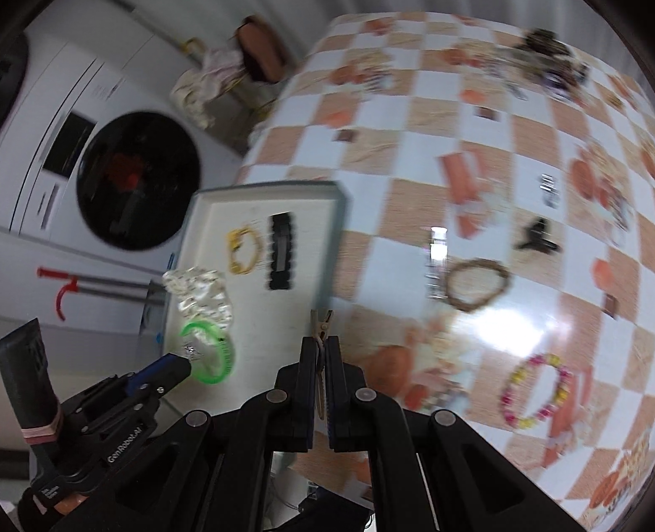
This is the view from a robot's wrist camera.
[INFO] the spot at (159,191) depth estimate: 0.74 metres.
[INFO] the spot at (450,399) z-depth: 0.18 metres.
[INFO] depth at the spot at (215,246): 0.31 metres.
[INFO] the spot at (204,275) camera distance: 0.27 metres.
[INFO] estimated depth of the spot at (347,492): 0.19 metres.
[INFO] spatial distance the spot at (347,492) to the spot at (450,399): 0.14 metres.
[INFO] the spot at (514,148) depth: 0.20 metres.
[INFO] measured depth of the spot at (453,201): 0.22 metres.
